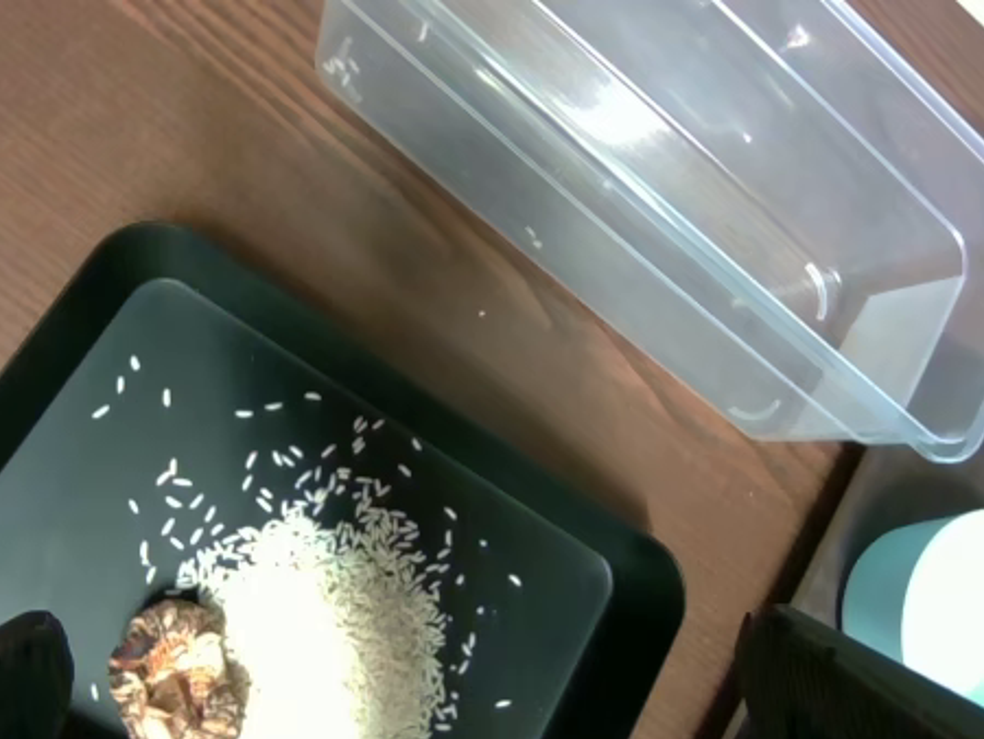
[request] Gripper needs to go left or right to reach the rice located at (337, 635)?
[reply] left
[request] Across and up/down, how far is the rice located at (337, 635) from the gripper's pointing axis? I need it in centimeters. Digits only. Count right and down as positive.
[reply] (-2.7, 14.2)
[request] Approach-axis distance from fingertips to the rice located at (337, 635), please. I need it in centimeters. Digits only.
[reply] 14.5
